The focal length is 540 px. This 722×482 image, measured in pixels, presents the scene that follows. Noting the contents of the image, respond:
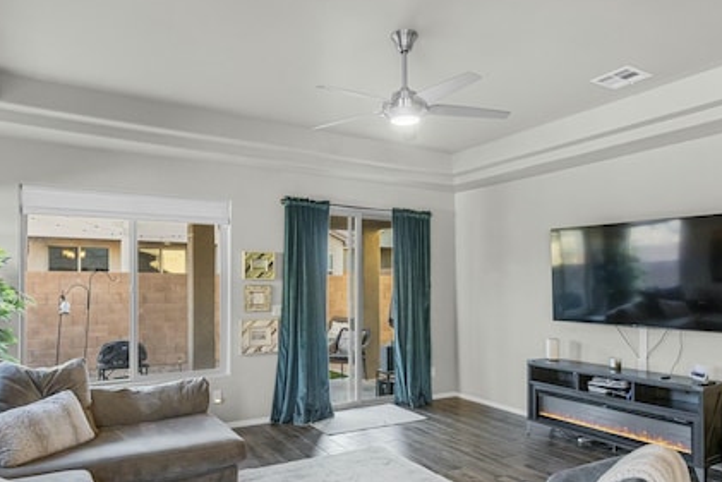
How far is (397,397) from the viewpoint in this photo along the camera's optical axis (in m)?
6.25

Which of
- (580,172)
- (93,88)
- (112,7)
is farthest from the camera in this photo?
(580,172)

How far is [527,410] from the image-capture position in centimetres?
523

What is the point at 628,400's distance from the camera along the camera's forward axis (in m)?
4.34

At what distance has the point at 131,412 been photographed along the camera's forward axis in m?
3.76

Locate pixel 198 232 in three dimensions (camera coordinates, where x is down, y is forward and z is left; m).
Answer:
(-0.07, 5.49, 1.63)

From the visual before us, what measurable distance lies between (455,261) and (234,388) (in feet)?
10.3

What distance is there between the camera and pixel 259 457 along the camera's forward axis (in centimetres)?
440

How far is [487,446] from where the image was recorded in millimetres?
4664

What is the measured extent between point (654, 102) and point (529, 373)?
2594 mm

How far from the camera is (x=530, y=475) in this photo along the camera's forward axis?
3936 millimetres

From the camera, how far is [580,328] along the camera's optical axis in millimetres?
5248

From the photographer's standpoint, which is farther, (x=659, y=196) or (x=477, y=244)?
(x=477, y=244)

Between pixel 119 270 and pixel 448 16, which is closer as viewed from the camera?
pixel 448 16

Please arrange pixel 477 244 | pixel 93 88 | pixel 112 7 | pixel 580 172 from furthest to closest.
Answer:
pixel 477 244 → pixel 580 172 → pixel 93 88 → pixel 112 7

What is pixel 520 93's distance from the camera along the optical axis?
443 cm

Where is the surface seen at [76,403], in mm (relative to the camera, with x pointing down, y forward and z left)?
(1033, 3386, 1794)

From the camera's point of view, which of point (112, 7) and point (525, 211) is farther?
point (525, 211)

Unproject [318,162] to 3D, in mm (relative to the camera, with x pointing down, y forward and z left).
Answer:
(-789, 5638, 433)

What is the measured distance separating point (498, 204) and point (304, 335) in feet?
8.79

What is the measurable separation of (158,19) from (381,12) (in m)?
1.30

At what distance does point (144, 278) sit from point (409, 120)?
3.13 metres

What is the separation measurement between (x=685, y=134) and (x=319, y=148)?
10.5 feet
